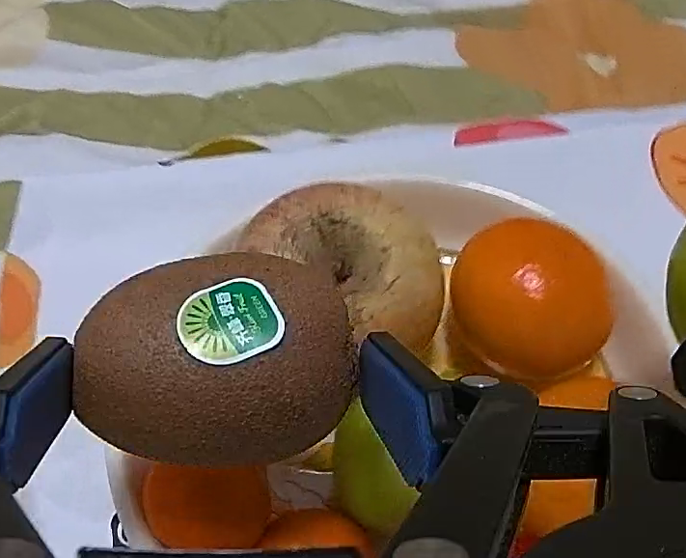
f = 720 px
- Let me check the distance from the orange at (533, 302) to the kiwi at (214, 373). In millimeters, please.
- Best guess: 131 millimeters.
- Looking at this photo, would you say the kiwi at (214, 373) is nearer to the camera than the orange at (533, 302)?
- yes
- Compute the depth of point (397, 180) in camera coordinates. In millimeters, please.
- Depth: 285 millimeters.
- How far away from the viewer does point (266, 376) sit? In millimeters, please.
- Depth: 138 millimeters.
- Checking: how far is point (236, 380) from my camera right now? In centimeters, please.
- Close to 13.6 centimeters.
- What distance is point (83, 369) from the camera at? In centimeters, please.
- Roughly 14.0 centimeters.
